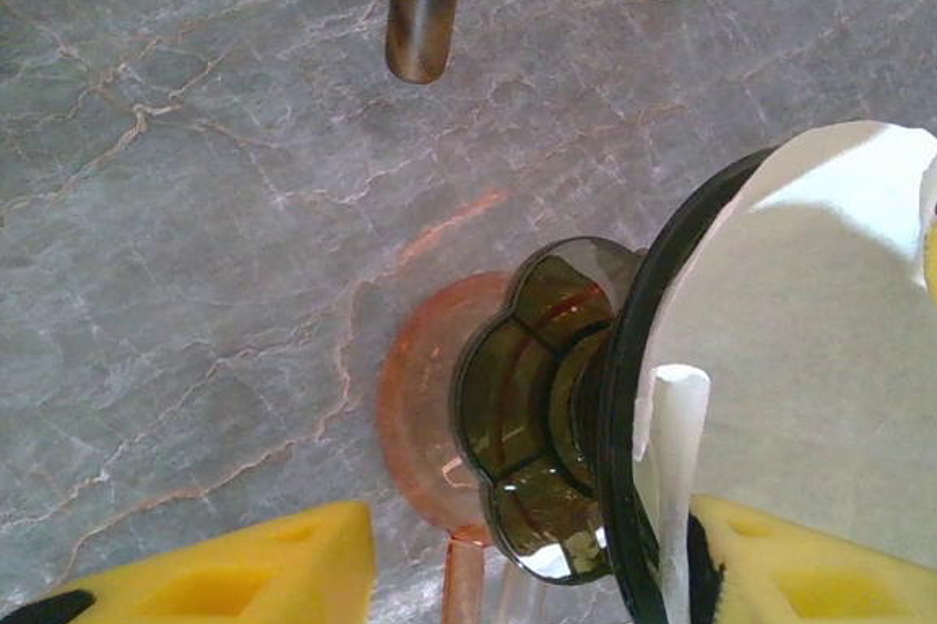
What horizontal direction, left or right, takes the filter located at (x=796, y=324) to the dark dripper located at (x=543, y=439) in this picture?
left
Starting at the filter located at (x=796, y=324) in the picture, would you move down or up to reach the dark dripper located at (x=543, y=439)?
down
